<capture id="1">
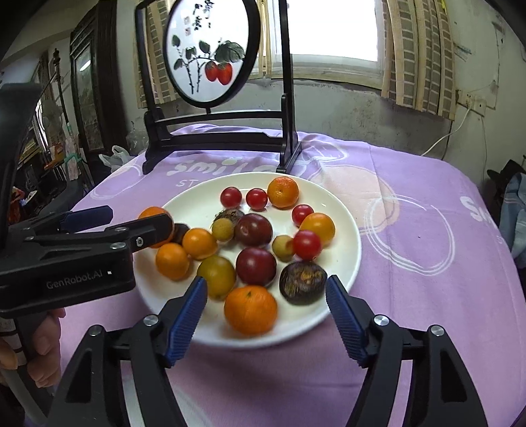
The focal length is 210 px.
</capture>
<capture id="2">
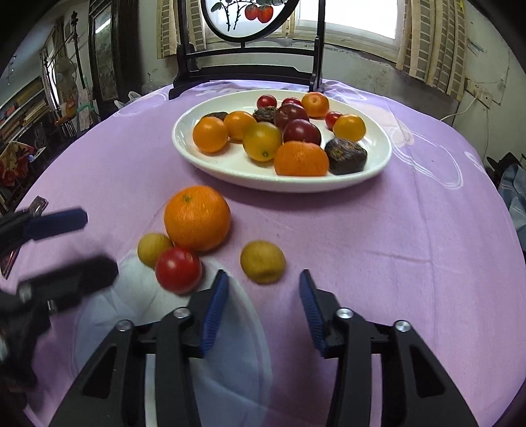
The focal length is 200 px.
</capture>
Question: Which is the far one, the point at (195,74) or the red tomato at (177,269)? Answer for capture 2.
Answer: The point at (195,74)

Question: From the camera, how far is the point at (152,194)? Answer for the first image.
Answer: 36.2 centimetres

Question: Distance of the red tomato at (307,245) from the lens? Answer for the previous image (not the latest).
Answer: 19.3 centimetres

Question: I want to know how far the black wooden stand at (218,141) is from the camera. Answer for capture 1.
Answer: 43.3 centimetres

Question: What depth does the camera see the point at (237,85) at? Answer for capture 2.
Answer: 39.7 centimetres

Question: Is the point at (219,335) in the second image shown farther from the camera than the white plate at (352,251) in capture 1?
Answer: No

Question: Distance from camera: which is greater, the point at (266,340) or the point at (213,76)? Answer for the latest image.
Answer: The point at (213,76)

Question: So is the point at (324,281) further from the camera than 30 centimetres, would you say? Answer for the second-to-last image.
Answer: No

